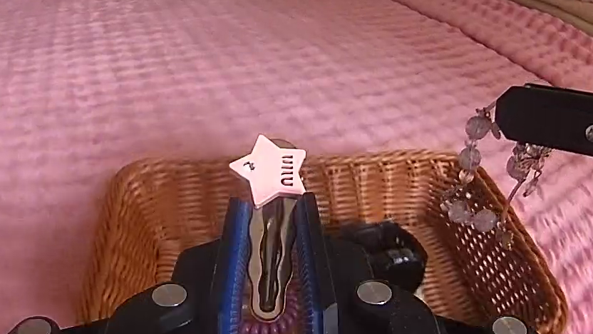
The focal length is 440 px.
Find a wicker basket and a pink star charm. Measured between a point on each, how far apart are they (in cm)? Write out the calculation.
Wicker basket: at (161, 208), depth ≈ 32.0 cm
Pink star charm: at (272, 169), depth ≈ 12.7 cm
Offset across the image ≈ 10.5 cm
Depth offset = 32.0 − 12.7 = 19.3 cm
Straight-line distance = √(offset across the image² + depth offset²) = √(10.5² + 19.3²) = 22.0 cm
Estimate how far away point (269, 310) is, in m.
0.108
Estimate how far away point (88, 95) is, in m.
0.516
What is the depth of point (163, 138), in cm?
44.5
